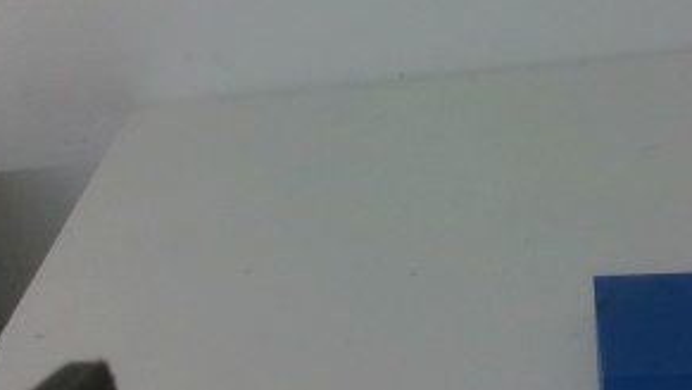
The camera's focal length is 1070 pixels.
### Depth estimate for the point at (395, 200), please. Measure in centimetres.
52.7 centimetres

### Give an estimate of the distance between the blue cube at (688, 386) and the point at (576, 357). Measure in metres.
0.099 metres

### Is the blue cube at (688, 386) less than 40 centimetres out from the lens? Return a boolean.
true

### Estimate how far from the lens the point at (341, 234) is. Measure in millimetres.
508 millimetres

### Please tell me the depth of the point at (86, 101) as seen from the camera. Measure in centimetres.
68.1 centimetres

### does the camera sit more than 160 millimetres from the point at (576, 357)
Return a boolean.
true

